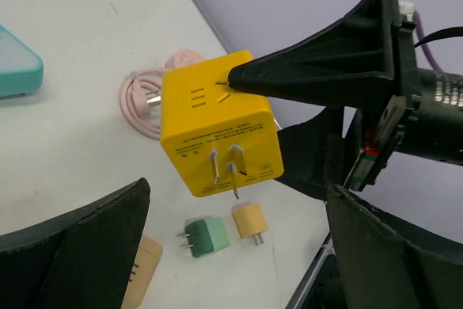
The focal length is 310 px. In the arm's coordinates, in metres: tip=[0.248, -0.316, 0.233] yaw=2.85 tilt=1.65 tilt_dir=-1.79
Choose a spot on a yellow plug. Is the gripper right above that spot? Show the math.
Yellow plug: pixel (219, 139)
Going straight down, the gripper lands at: (68, 303)
Gap right in the image ~ -0.014 m (as if seen from straight overhead; perspective puts the point's pixel right of the landing spot)
Gap up in the image ~ 0.025 m
Image right, in the arm's axes = (cos(yaw), sin(yaw)) = (cos(2.85), sin(2.85)) = (-0.958, 0.287)
Image up, in the arm's axes = (-sin(yaw), cos(yaw)) = (-0.287, -0.958)
Move = gap right * image right + gap up * image up = -0.014 * (-0.958, 0.287) + 0.025 * (-0.287, -0.958) = (0.006, -0.028) m
New position = tip + move = (0.248, -0.316) + (0.006, -0.028) = (0.254, -0.344) m
Length of the move = sqrt(0.006**2 + (-0.028)**2) = 0.029 m
Lined up (within 0.02 m)? 0.029 >= 0.02, so no
